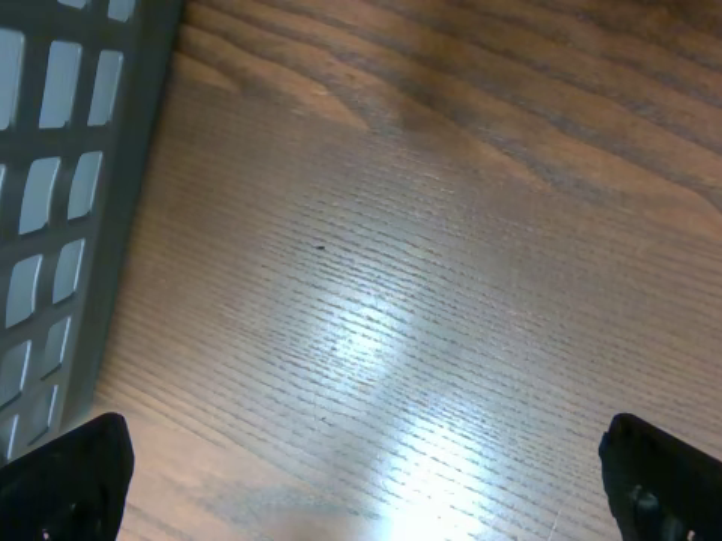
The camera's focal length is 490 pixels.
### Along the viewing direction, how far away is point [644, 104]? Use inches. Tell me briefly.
Point [644, 104] sits 7.0 inches from the camera.

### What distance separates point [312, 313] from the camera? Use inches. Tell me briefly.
The range from the camera to point [312, 313] is 9.1 inches.

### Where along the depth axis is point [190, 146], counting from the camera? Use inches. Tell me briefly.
In camera coordinates, point [190, 146] has a depth of 8.8 inches.

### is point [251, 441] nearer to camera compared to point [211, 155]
no

